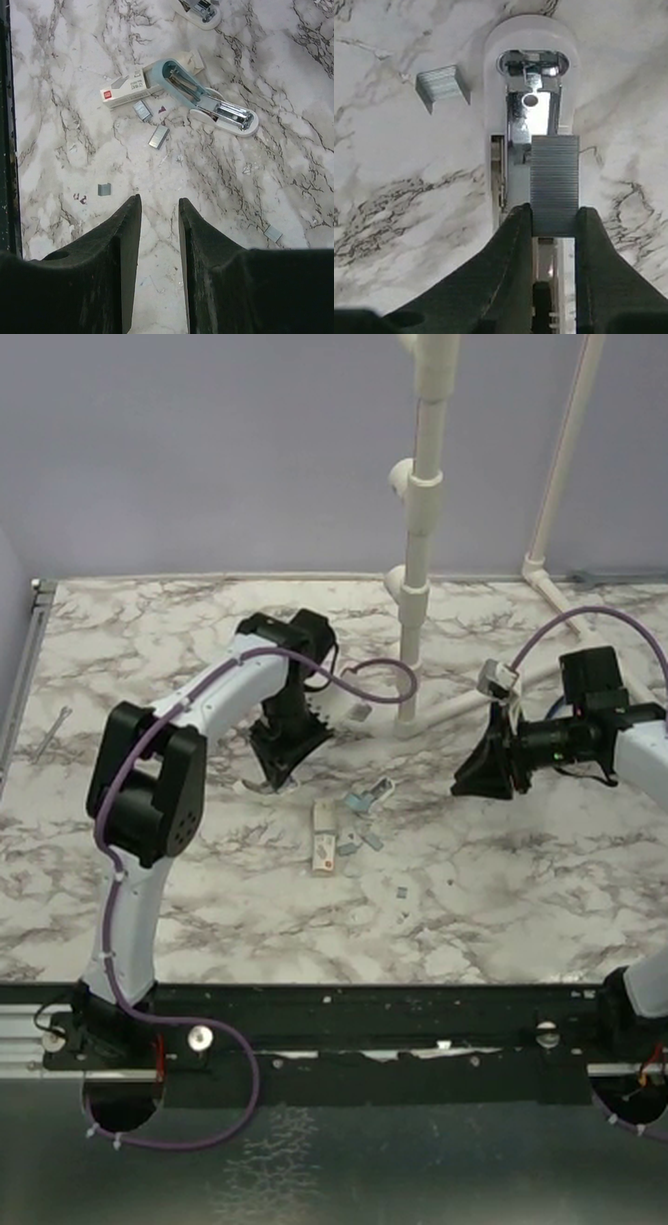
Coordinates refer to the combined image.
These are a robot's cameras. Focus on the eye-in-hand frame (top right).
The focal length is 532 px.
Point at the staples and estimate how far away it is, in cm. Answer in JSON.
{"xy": [554, 175], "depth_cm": 13.9}
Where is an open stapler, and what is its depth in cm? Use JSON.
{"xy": [529, 32], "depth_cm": 14.0}
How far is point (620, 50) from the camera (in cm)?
15.8
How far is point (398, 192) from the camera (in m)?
0.194
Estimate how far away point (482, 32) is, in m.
0.148
